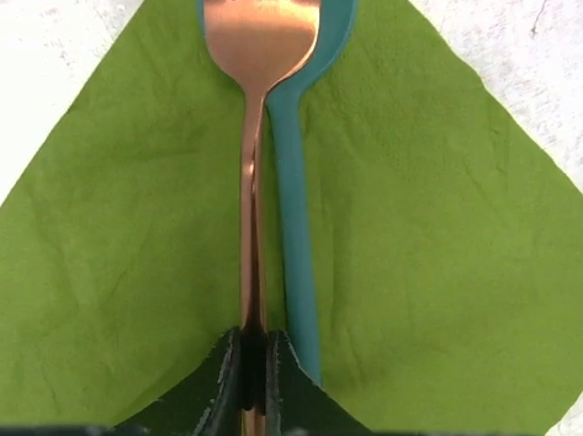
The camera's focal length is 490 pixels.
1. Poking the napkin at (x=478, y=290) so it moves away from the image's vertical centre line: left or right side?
Left.
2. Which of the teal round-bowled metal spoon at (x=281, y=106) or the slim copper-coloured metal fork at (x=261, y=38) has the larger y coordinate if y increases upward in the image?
The slim copper-coloured metal fork.
